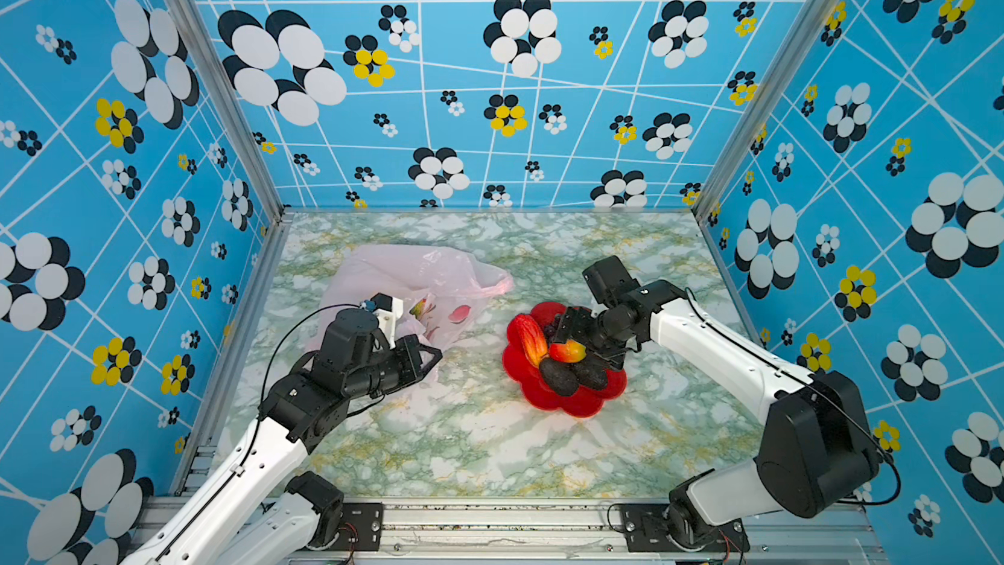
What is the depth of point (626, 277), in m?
0.699
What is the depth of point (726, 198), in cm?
115.8
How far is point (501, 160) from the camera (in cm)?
114.5
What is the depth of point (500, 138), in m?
1.095
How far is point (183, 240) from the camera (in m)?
0.878
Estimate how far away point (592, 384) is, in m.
0.877
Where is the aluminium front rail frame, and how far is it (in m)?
(448, 547), 0.739 m
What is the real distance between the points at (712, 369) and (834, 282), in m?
0.513
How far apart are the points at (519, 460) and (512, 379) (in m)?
0.145
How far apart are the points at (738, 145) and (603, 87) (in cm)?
36.8
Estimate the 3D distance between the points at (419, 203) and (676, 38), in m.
0.723
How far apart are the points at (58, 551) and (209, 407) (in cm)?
33.1
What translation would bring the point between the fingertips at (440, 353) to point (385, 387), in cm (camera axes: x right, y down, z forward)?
-7.4, 2.4, -10.4
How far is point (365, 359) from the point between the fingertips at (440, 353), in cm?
18.4
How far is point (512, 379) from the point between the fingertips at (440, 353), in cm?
21.1
